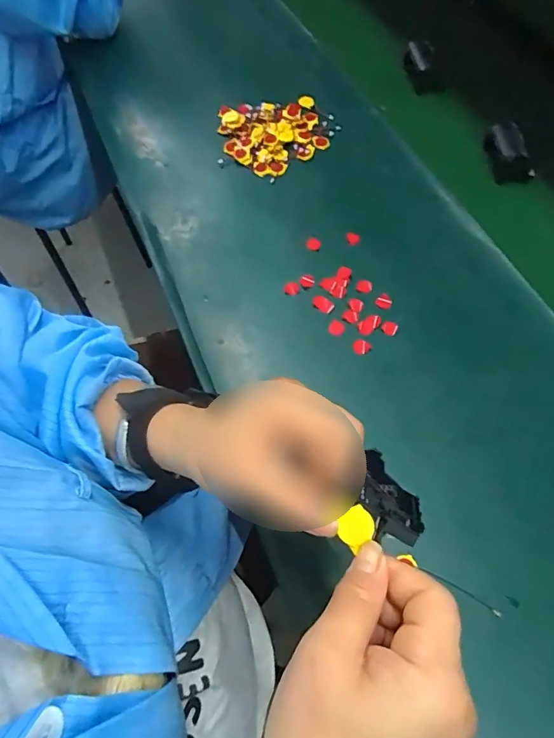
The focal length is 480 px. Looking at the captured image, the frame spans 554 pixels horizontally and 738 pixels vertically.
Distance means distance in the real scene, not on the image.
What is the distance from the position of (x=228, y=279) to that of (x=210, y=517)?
0.257 metres

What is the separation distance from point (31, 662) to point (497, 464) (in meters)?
0.372

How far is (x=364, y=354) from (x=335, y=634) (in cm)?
30.6

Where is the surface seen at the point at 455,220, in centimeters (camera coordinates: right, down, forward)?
(20.2, -16.8, 53.8)

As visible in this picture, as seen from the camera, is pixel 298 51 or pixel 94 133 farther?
pixel 94 133

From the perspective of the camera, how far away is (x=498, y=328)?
46.8 centimetres

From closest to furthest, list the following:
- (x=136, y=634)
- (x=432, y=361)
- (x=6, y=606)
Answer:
1. (x=6, y=606)
2. (x=136, y=634)
3. (x=432, y=361)

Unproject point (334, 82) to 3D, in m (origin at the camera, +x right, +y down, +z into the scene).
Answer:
(0.083, -0.415, 0.689)

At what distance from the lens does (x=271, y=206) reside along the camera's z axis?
0.584m

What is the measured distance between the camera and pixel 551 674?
354 mm

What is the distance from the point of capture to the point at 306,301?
1.675ft

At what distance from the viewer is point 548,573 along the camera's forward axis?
0.384m

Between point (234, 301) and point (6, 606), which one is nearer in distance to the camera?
point (6, 606)

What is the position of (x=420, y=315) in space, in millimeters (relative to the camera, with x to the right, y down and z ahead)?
(149, -56, 494)

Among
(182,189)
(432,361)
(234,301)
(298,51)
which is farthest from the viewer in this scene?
(298,51)

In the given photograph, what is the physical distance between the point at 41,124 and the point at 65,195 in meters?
0.144

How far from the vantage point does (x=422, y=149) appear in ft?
2.125

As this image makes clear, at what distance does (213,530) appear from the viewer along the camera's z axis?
0.486 m

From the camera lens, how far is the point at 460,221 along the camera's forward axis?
21.16 inches

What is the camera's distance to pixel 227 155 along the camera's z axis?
2.041ft

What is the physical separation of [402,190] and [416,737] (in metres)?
0.531

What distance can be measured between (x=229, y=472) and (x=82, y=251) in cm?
151.0
